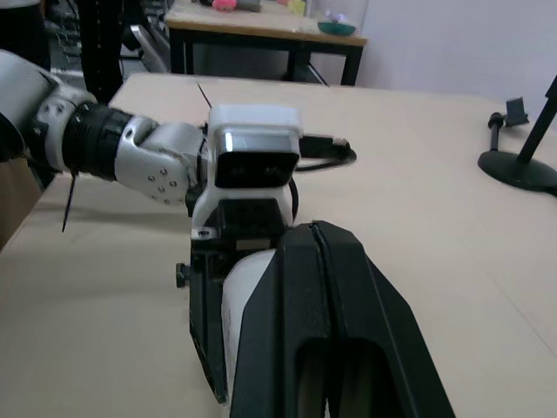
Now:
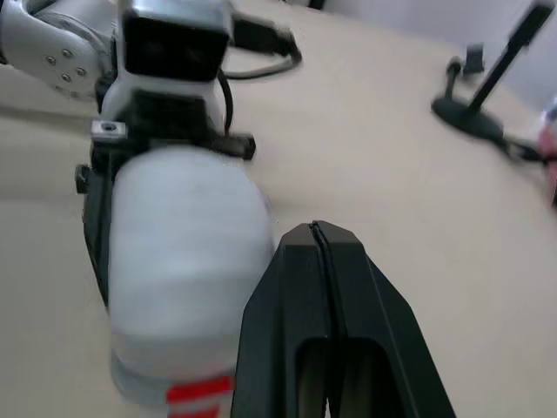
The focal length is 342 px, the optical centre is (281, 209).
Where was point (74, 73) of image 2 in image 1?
[168, 185]
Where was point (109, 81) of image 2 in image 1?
[196, 189]
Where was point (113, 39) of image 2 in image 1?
[200, 158]
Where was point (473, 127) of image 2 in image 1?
[525, 181]
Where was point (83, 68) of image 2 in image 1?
[174, 181]
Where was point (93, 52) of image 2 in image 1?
[182, 168]
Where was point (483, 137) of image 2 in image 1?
[538, 189]
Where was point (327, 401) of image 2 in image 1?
on the gripper
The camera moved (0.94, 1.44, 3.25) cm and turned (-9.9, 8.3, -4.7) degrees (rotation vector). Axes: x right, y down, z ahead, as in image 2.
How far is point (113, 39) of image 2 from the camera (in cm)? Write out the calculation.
In image 1: (200, 158)
Lens distortion: small
Without the rotation = (200, 158) rotated by (9.9, -8.3, 4.7) degrees = (148, 82)
Parallax in y = 82 - 39 = 43 px
Pixels from centre = 82 - 209 = -127 px
Depth = (focal length × move down - pixels from centre × move ahead) / parallax = (342 × 1.44 - (-127) × 3.25) / 43 = (492.48 - (-412.75)) / 43 = 905.23 / 43 = 21.1 cm
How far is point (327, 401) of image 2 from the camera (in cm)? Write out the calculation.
In image 1: it moves with the camera, so can't triangulate
Estimated depth ≈ 6.5 cm
